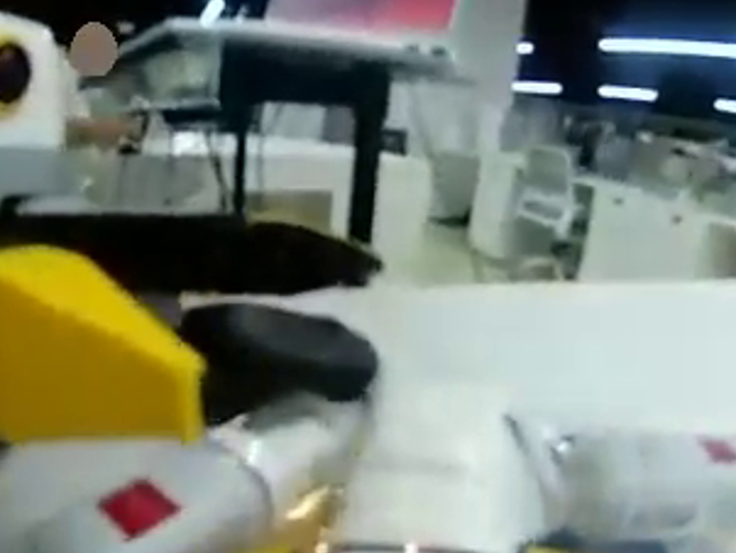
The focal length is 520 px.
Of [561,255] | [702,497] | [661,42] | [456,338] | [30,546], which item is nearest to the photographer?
[30,546]

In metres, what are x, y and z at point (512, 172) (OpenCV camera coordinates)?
(0.996, -0.746, 3.451)

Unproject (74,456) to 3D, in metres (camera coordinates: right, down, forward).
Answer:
(-0.108, 0.061, 0.156)

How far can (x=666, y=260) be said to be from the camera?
2.345m

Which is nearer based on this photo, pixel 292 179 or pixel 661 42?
pixel 292 179

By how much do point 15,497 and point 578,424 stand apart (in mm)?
228

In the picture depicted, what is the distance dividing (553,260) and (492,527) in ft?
11.189

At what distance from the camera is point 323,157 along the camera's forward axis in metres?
1.764

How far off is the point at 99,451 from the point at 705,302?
0.543 m

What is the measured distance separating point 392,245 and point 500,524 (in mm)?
1879

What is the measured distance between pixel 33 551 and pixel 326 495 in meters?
0.088

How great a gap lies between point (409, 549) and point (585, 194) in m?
3.287

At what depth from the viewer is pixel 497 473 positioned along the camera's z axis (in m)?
0.134

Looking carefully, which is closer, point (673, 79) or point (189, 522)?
point (189, 522)

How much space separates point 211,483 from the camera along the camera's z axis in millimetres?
109

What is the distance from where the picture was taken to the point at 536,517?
0.149m

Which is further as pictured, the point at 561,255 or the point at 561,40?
the point at 561,40

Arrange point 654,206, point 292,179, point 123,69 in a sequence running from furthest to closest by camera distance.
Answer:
point 654,206 → point 292,179 → point 123,69

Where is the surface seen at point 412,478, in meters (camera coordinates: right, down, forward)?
(0.011, 0.052, 0.124)

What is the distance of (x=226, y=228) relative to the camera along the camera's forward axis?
0.566ft

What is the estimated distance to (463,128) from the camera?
4.263 meters

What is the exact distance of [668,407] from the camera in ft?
0.751

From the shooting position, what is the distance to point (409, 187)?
1.946 m
